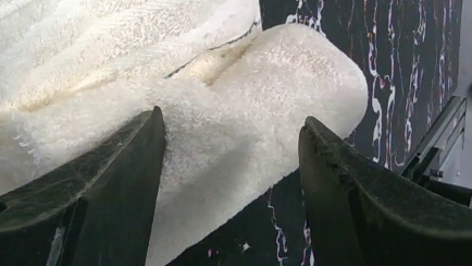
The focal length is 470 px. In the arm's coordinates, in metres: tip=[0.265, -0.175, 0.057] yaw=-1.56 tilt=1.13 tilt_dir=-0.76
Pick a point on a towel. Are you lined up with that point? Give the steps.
Towel: pixel (57, 20)
Spot straight below the gripper: (198, 122)
Offset right in the picture ≈ -0.036 m
Offset up in the picture ≈ 0.034 m
Picture right, in the arm's axes = (cos(yaw), sin(yaw)) = (cos(-1.56), sin(-1.56)) = (0.011, -1.000)
Picture up, in the arm's axes = (-sin(yaw), cos(yaw)) = (1.000, 0.011)
Move = offset right × picture right + offset up × picture up = -0.036 × (0.011, -1.000) + 0.034 × (1.000, 0.011) = (0.034, 0.036) m
Goal = tip + move = (0.265, -0.175) + (0.034, 0.036) = (0.299, -0.139) m
Length of the move = √(0.034² + 0.036²) = 0.050 m
Lined up (within 0.02 m)? 0.050 ≥ 0.02, so no
